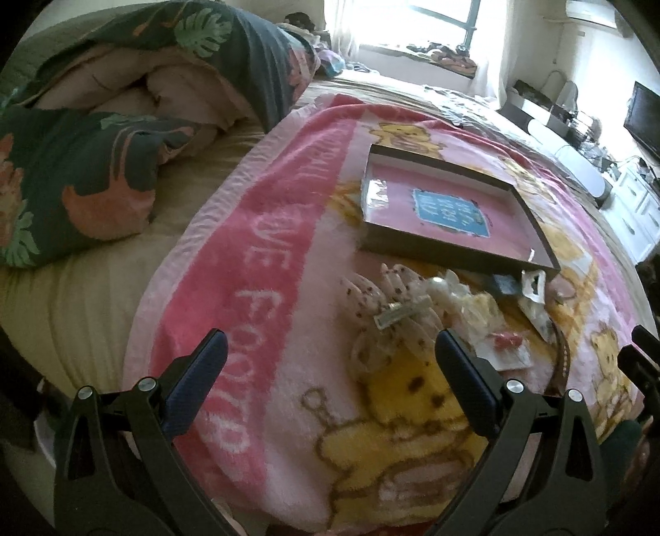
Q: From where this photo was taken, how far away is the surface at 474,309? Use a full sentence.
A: The scene depth at the surface at 474,309 is 198 millimetres.
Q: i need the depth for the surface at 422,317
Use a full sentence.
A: The distance between the camera and the surface at 422,317 comes out to 185 millimetres.
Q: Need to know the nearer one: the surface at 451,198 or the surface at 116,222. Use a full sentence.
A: Between the surface at 451,198 and the surface at 116,222, the one closer to the camera is the surface at 116,222.
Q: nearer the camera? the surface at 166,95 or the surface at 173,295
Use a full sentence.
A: Of the surface at 166,95 and the surface at 173,295, nearest the camera position is the surface at 173,295.
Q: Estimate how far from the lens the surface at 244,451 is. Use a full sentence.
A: Measured from the camera, the surface at 244,451 is 141 millimetres away.
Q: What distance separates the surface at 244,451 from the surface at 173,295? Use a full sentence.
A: A string stretched from the surface at 244,451 to the surface at 173,295 would measure 151 millimetres.
